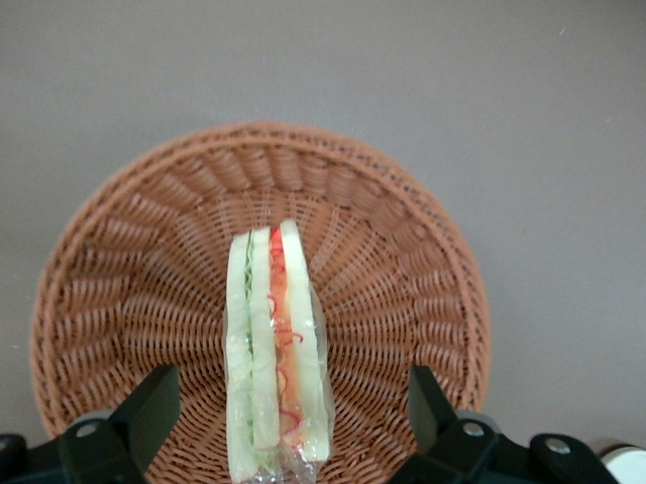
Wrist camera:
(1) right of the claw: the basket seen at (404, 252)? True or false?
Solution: True.
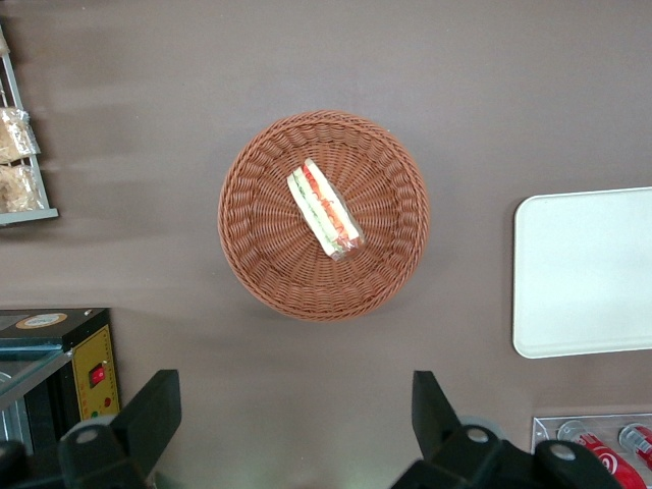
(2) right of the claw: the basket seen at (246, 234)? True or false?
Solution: False.
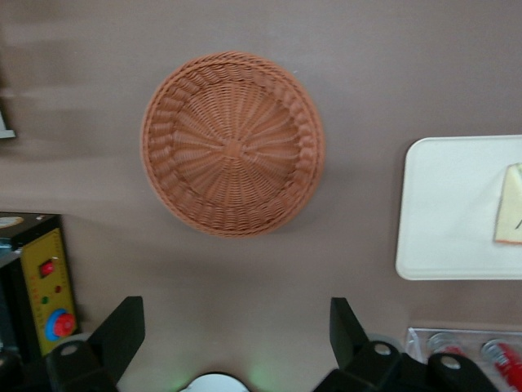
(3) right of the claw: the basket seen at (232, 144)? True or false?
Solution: False.
